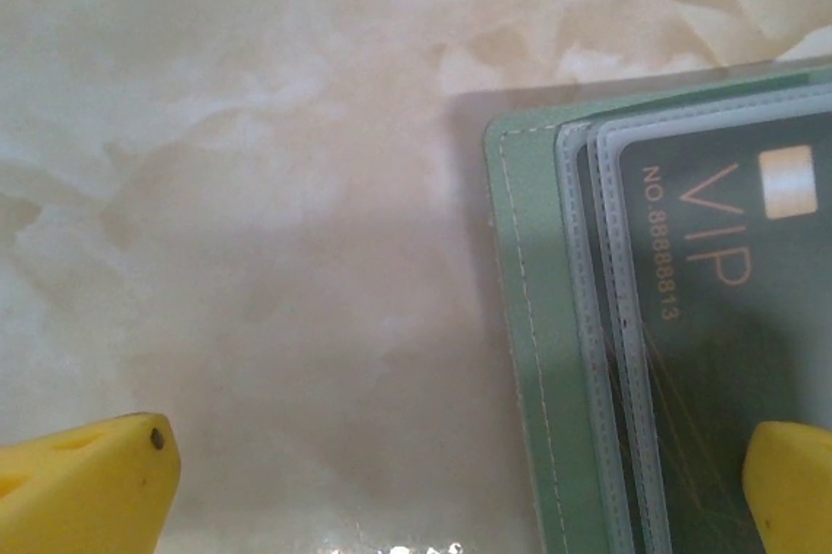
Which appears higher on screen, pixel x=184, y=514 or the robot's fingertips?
the robot's fingertips

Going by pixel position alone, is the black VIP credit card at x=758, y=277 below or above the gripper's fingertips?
above

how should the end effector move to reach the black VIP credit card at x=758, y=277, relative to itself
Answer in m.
0.048 to the right, 0.026 up, 0.011 forward

